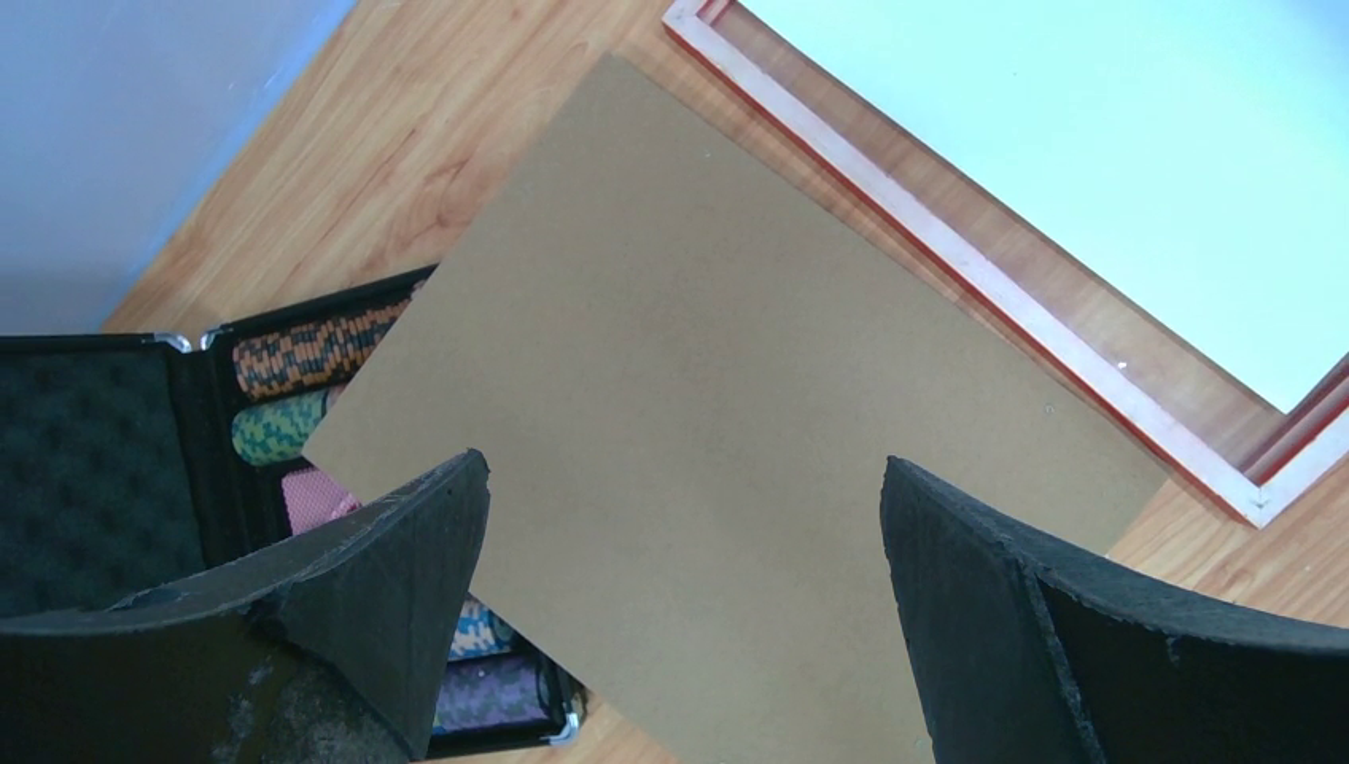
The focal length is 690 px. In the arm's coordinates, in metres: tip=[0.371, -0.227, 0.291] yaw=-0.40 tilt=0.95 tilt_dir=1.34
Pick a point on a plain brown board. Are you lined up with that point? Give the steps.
Plain brown board: at (686, 358)
Where the gripper would land if it went straight down: (775, 435)
Gap right in the image ≈ -0.052 m
Gap up in the image ≈ 0.043 m
Image right, in the arm's axes = (cos(yaw), sin(yaw)) = (cos(-0.40), sin(-0.40)) = (0.921, -0.389)
Image up, in the arm's axes = (-sin(yaw), cos(yaw)) = (0.389, 0.921)
Move = gap right * image right + gap up * image up = -0.052 * (0.921, -0.389) + 0.043 * (0.389, 0.921) = (-0.031, 0.060) m
Goal = tip + move = (0.371, -0.227) + (-0.031, 0.060) = (0.340, -0.167) m
Distance to move = sqrt((-0.031)^2 + 0.060^2) = 0.068 m
Lined up (within 0.02 m)? 0.068 >= 0.02, so no
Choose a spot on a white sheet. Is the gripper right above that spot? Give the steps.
White sheet: at (1139, 118)
Where the gripper would land if it went straight down: (775, 435)
Gap right in the image ≈ 0.200 m
Gap up in the image ≈ 0.181 m
Image right, in the arm's axes = (cos(yaw), sin(yaw)) = (cos(-0.40), sin(-0.40)) = (0.921, -0.389)
Image up, in the arm's axes = (-sin(yaw), cos(yaw)) = (0.389, 0.921)
Move = gap right * image right + gap up * image up = 0.200 * (0.921, -0.389) + 0.181 * (0.389, 0.921) = (0.255, 0.089) m
Goal = tip + move = (0.371, -0.227) + (0.255, 0.089) = (0.626, -0.138) m
Distance to move = sqrt(0.255^2 + 0.089^2) = 0.270 m
Lined up (within 0.02 m)? 0.270 >= 0.02, so no
